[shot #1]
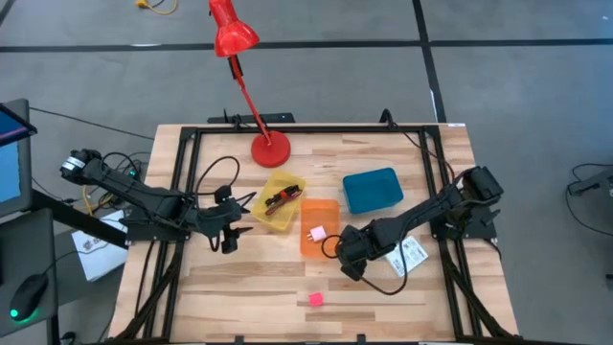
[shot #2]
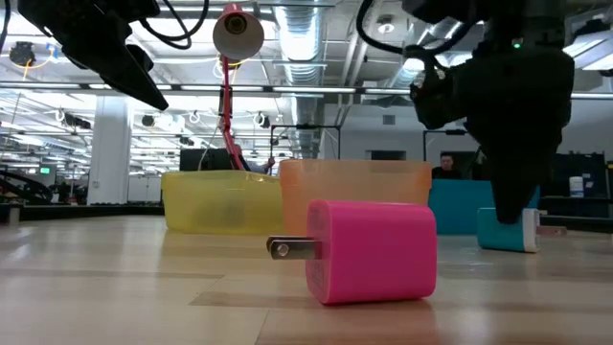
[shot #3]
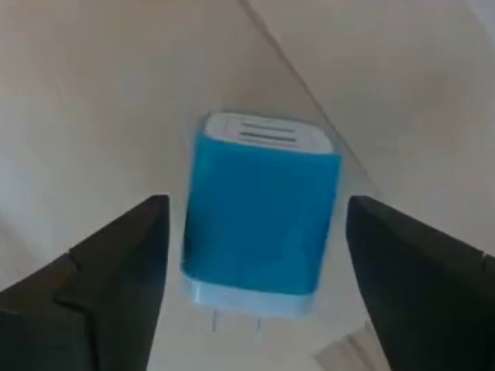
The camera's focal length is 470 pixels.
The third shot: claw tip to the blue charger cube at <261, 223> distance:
1.0 centimetres
